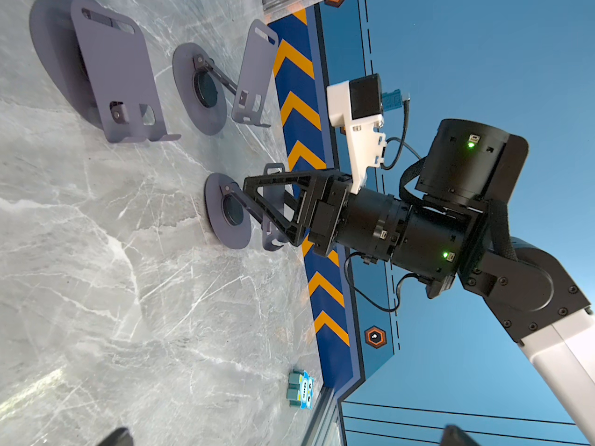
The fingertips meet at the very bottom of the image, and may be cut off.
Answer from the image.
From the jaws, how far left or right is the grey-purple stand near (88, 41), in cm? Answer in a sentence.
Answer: To line the gripper up with the grey-purple stand near (88, 41), it needs to move 12.8 centimetres left.
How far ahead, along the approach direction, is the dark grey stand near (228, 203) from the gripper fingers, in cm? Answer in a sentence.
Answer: Measured along the approach axis, the fingertips are short of the dark grey stand near (228, 203) by 29.4 centimetres.
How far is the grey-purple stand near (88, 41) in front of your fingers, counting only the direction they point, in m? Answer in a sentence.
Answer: The forward distance from the fingertips along the gripper's axis to the grey-purple stand near (88, 41) is 0.178 metres.
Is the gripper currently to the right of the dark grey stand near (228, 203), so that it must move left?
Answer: Yes.
